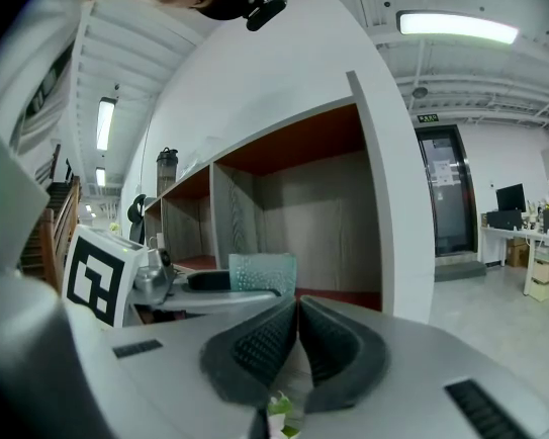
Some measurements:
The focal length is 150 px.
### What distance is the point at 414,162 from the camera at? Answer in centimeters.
18.5 cm.

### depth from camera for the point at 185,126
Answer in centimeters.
65.7 cm.

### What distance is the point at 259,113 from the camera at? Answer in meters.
0.378 m.

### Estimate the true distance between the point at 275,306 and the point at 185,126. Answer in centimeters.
89.0 cm.

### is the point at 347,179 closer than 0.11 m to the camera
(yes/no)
No.

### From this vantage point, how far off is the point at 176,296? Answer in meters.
0.106 m.

